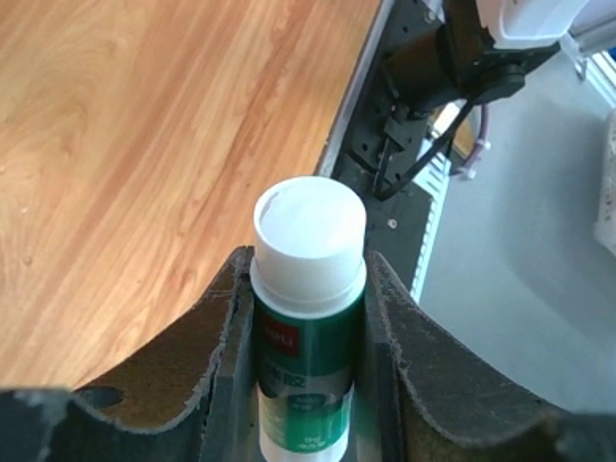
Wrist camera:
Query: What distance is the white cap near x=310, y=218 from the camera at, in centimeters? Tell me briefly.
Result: Depth: 10.5 cm.
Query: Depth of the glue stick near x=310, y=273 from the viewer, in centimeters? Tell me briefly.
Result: Depth: 10.4 cm.
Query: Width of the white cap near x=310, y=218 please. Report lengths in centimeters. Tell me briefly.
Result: About 1.6 cm.
